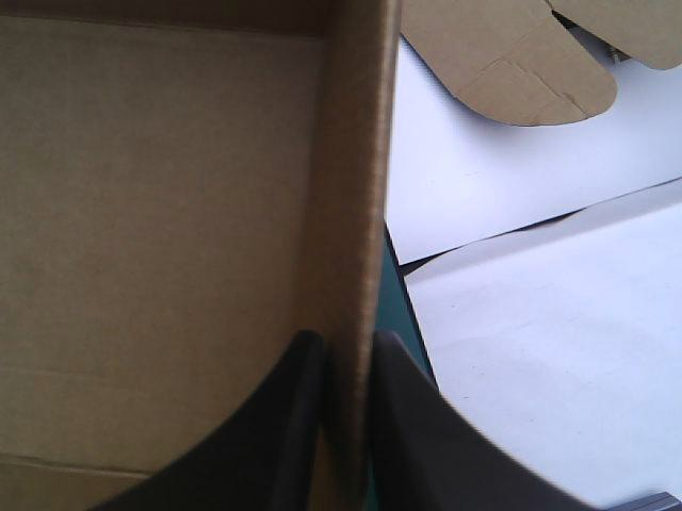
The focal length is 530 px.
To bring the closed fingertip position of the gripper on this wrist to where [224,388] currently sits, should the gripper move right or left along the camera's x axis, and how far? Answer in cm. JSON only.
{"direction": "left", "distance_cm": 4.6}

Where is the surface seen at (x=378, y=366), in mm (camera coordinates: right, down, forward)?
(8, 26, 102)

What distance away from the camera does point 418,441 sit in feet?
0.25

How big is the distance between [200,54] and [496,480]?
0.602ft

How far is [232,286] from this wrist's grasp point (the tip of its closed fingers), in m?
0.09

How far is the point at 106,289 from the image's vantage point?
0.21 meters

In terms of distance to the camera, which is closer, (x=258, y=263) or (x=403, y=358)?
(x=403, y=358)

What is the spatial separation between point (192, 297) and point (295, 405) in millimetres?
128

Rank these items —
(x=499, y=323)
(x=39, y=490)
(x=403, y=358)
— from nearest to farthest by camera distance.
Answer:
1. (x=403, y=358)
2. (x=39, y=490)
3. (x=499, y=323)

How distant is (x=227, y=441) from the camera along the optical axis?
2.96 inches

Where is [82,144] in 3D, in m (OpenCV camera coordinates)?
(-0.100, -0.034, 0.207)

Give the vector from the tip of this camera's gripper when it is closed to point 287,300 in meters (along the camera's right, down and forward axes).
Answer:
(-0.021, -0.006, 0.077)

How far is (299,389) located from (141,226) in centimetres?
13.7

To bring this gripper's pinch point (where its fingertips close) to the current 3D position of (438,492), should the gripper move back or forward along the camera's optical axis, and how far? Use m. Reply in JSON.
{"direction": "back", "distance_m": 0.060}

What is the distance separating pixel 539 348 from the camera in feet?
1.02

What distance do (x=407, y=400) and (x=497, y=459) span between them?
0.02 meters

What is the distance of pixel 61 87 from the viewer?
0.21 meters

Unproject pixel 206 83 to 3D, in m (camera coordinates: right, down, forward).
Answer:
(-0.051, -0.057, 0.203)

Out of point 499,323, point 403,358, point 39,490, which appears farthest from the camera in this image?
point 499,323

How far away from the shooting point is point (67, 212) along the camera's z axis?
0.682ft

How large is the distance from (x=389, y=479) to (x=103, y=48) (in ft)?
0.62

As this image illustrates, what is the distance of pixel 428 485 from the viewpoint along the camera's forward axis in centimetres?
6.4

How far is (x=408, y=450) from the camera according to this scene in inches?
2.91

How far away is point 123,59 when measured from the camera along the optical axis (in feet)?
0.67

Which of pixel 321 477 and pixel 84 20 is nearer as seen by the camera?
pixel 321 477

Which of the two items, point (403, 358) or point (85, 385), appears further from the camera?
point (85, 385)

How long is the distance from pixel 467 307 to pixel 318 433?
209 millimetres
